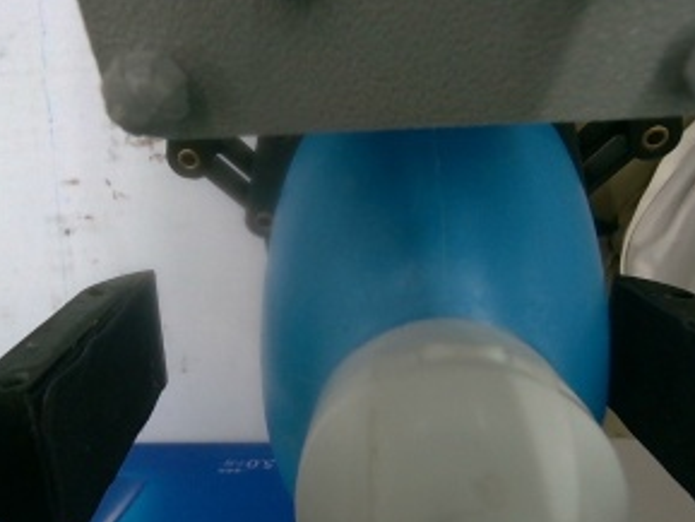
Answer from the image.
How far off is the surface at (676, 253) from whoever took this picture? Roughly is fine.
16 inches
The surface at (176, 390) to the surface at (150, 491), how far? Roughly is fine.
3 inches
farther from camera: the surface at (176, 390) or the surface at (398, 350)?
the surface at (176, 390)
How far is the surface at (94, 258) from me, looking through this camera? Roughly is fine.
13 inches
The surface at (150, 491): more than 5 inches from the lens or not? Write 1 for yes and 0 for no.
1
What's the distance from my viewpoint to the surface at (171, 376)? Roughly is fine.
13 inches
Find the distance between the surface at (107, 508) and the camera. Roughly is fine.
11 inches
